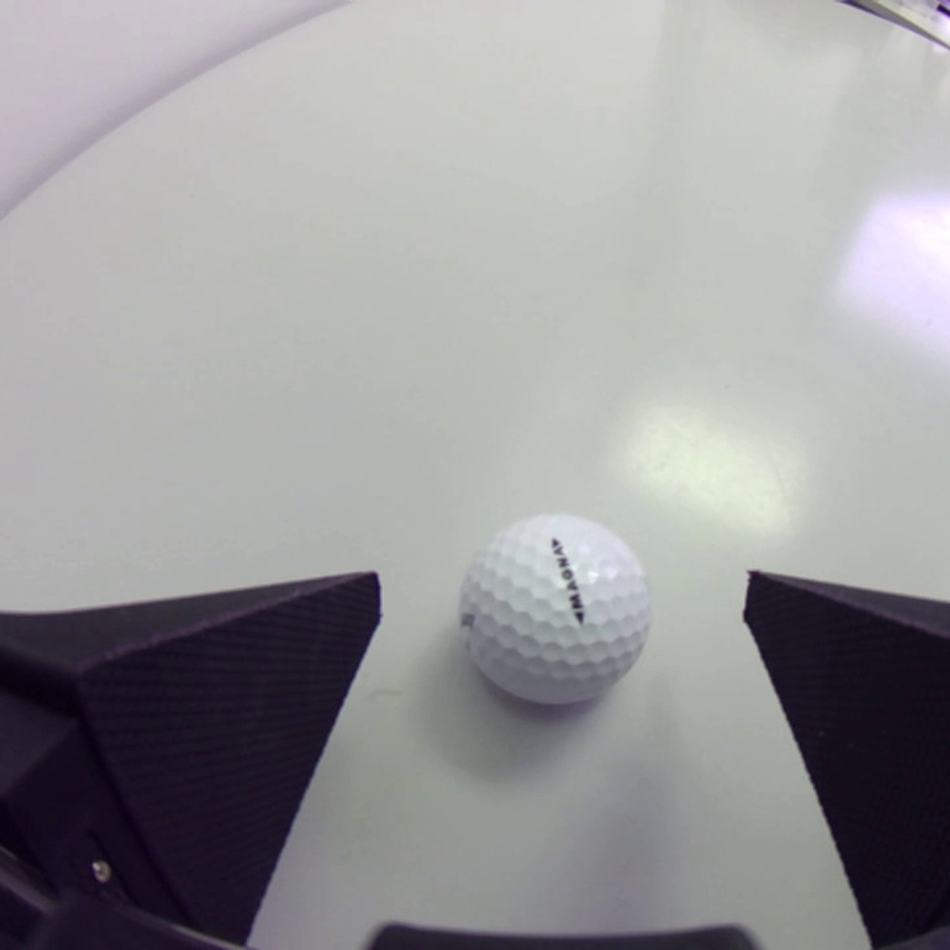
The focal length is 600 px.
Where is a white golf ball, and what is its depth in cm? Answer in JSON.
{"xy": [557, 607], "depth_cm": 11.4}
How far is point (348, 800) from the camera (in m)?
0.121
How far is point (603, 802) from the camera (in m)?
0.126
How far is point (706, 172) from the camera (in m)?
0.277
